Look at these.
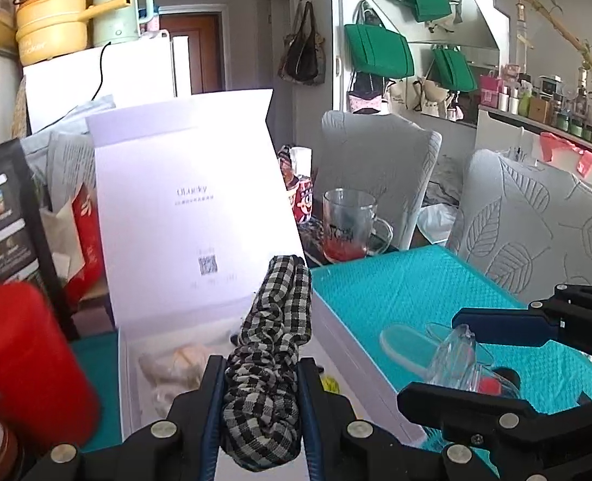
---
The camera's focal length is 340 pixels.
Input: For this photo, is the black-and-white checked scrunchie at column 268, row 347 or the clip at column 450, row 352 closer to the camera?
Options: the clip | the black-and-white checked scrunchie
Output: the black-and-white checked scrunchie
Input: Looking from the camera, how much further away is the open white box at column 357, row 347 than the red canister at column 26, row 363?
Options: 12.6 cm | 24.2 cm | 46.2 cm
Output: 12.6 cm
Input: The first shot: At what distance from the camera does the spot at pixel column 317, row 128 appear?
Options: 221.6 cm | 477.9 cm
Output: 221.6 cm
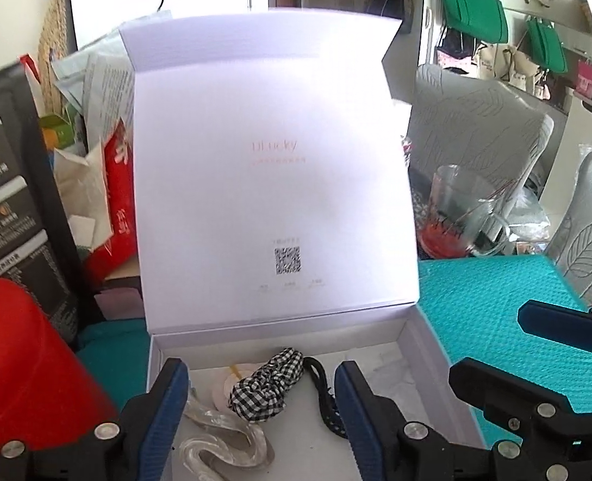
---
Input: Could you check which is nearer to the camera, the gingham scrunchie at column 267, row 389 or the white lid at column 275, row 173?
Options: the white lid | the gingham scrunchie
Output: the gingham scrunchie
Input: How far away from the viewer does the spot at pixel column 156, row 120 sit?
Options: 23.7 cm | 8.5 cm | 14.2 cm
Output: 23.7 cm
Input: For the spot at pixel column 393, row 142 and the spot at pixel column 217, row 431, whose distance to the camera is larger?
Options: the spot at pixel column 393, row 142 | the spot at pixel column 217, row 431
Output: the spot at pixel column 393, row 142
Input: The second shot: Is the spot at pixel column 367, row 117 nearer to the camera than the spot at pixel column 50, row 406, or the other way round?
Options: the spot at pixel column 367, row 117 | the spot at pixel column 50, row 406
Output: the spot at pixel column 50, row 406
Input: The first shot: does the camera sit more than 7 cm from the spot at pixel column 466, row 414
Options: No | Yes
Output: Yes
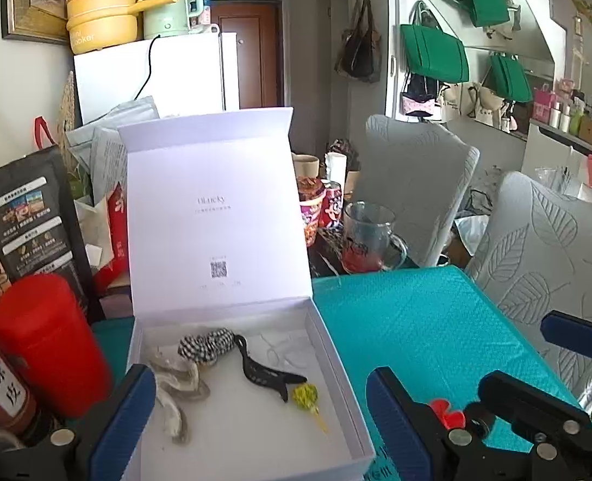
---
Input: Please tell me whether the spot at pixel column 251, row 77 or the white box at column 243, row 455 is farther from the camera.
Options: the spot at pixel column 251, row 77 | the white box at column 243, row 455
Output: the spot at pixel column 251, row 77
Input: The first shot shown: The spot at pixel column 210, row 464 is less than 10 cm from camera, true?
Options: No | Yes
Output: Yes
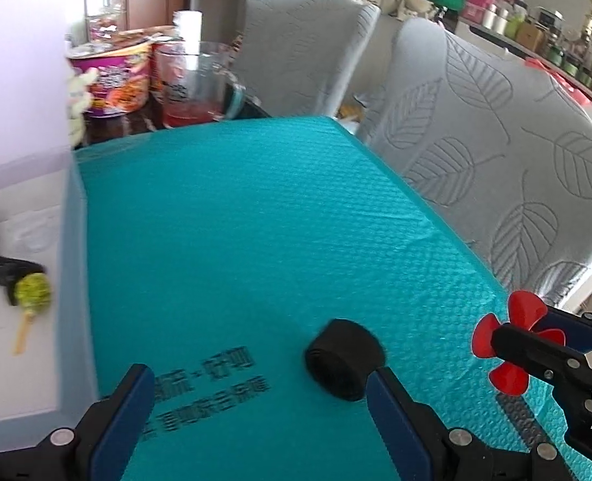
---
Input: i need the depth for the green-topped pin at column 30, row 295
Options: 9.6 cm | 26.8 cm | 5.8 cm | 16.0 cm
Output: 16.0 cm
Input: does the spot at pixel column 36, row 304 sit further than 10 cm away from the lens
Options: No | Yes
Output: Yes
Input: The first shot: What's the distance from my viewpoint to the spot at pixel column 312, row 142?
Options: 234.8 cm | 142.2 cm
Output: 234.8 cm
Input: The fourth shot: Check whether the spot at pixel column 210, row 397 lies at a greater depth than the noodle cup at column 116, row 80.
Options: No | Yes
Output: No
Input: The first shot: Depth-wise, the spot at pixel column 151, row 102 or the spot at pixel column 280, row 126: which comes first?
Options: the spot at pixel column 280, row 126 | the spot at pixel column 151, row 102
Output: the spot at pixel column 151, row 102
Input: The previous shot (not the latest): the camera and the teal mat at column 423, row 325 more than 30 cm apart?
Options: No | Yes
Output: Yes
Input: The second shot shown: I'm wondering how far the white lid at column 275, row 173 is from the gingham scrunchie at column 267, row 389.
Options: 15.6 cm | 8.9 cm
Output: 15.6 cm
